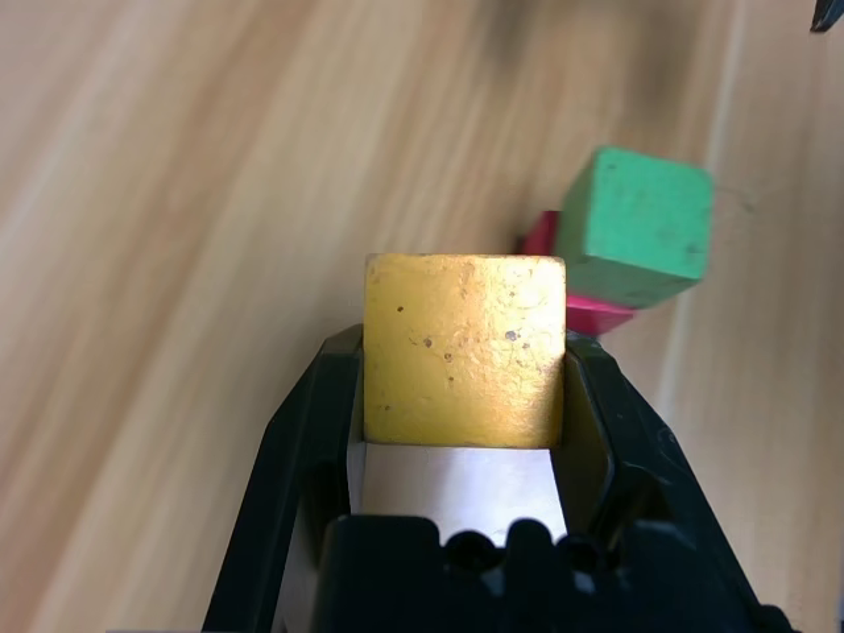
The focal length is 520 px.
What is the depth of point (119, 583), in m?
0.204
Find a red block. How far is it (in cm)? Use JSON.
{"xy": [590, 317], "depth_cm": 21.2}
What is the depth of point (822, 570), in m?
0.210
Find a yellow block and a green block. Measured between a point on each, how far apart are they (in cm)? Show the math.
Yellow block: pixel (464, 330), depth ≈ 10.5 cm
Green block: pixel (631, 243), depth ≈ 16.6 cm
Offset in the image plane ≈ 6.4 cm
Depth offset = 16.6 - 10.5 = 6.1 cm
Straight-line distance = √(offset in the image plane² + depth offset²) = √(6.4² + 6.1²) = 8.8 cm
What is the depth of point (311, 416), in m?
0.087
